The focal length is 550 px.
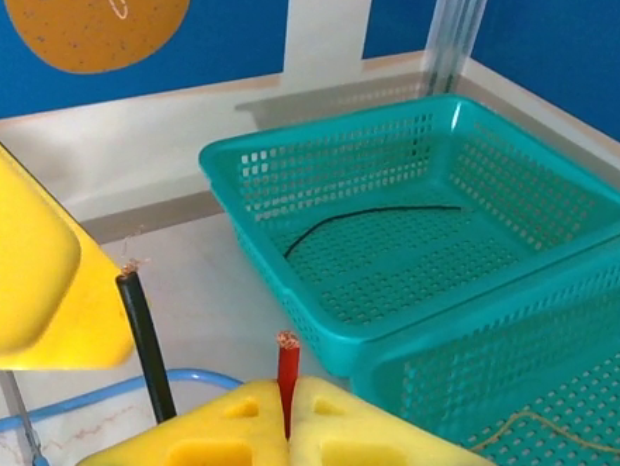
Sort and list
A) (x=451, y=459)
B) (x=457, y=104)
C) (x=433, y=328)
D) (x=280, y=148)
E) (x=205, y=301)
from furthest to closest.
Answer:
(x=457, y=104), (x=280, y=148), (x=205, y=301), (x=433, y=328), (x=451, y=459)

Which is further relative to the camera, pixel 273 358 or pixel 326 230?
pixel 326 230

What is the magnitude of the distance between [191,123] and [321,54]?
0.17 meters

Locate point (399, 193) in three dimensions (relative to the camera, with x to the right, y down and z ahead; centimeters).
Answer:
(10.7, -4.8, 66.9)

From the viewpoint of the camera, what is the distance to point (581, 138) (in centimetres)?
60.5

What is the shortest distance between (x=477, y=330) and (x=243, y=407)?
13.87 inches

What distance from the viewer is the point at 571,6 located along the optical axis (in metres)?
0.57

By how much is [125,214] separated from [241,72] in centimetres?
20.4

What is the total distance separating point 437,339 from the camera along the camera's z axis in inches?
15.16

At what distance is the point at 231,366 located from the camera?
1.522ft

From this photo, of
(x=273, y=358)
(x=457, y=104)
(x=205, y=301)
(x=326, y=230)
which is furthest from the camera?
(x=457, y=104)

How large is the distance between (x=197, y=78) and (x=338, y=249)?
0.23 metres

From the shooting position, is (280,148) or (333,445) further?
(280,148)

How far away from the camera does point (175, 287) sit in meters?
0.52

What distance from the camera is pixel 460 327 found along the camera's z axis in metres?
0.39

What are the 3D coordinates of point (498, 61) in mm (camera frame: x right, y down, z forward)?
(226, -207, 669)

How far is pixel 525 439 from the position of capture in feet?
1.44

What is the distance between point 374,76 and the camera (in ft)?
2.27

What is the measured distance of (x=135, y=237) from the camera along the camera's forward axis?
57.0cm

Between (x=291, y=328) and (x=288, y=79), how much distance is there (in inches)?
11.40

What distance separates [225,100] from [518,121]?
0.35 m

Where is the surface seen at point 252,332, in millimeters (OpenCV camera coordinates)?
(-52, 89, 494)

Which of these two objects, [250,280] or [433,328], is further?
[250,280]
